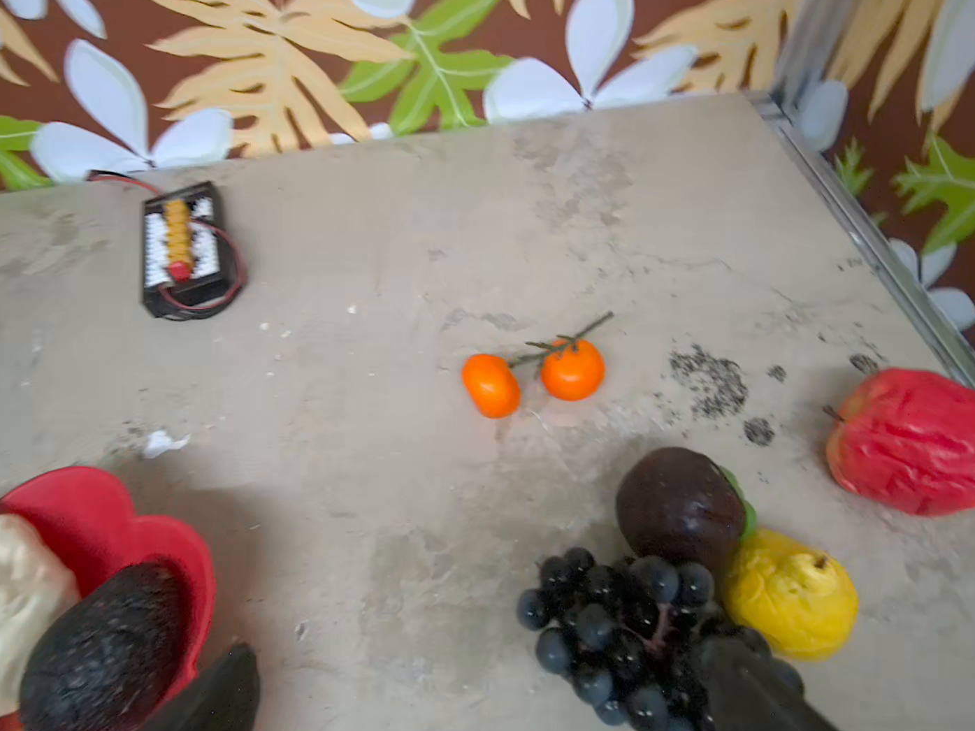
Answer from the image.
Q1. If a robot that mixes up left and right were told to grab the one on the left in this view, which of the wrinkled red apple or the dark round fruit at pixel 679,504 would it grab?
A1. the wrinkled red apple

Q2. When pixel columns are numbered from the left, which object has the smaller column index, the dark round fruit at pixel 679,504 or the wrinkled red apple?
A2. the dark round fruit

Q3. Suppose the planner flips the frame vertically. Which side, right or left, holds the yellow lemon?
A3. right

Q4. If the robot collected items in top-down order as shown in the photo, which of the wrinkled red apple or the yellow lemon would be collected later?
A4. the yellow lemon

